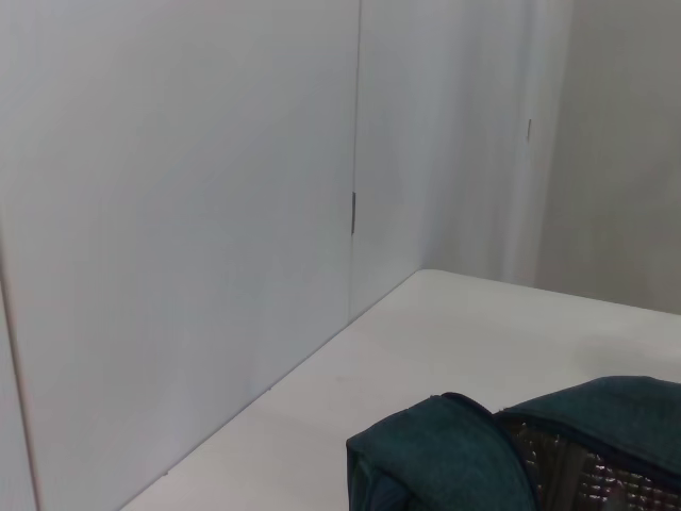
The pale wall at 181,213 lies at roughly 0.418m from the camera.
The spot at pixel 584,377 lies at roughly 0.640m from the camera.
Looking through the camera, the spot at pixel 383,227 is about 0.720m away.
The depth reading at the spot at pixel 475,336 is 0.713m.
